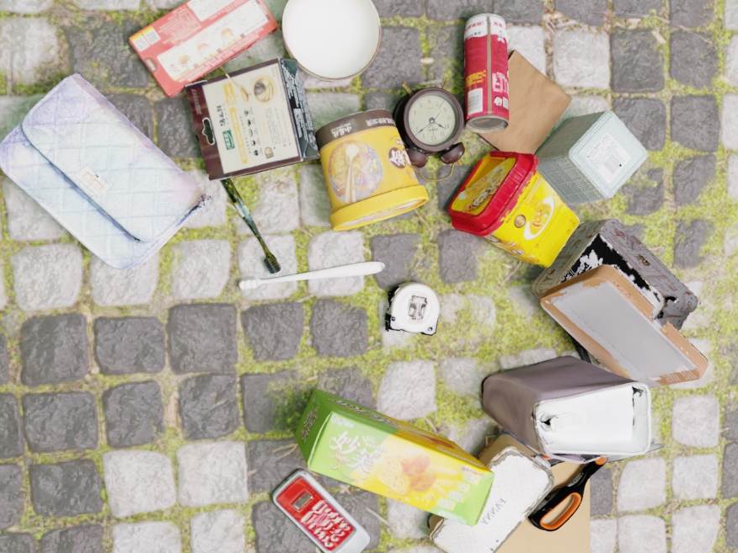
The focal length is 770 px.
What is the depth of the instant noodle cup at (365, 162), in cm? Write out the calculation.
Opposite edges: (352, 113), (383, 220)
Actual size ≈ 13.0 cm
Size in pixels = √((383 − 352)² + (220 − 113)²) = 111 px
Depth = focal length × actual size / size in pixels = 770 × 13.0 / 111 = 90.2 cm
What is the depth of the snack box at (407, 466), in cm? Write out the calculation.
Opposite edges: (298, 421), (489, 496)
Actual size ≈ 24.2 cm
Size in pixels = √((489 − 298)² + (496 − 421)²) = 205 px
Depth = focal length × actual size / size in pixels = 770 × 24.2 / 205 = 90.9 cm
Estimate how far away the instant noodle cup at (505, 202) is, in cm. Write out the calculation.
Opposite edges: (468, 173), (568, 239)
Actual size ≈ 14.8 cm
Size in pixels = √((568 − 468)² + (239 − 173)²) = 120 px
Depth = focal length × actual size / size in pixels = 770 × 14.8 / 120 = 95.0 cm
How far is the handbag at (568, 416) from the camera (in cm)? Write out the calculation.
Opposite edges: (481, 406), (650, 400)
Actual size ≈ 20.6 cm
Size in pixels = √((650 − 481)² + (406 − 400)²) = 169 px
Depth = focal length × actual size / size in pixels = 770 × 20.6 / 169 = 93.9 cm
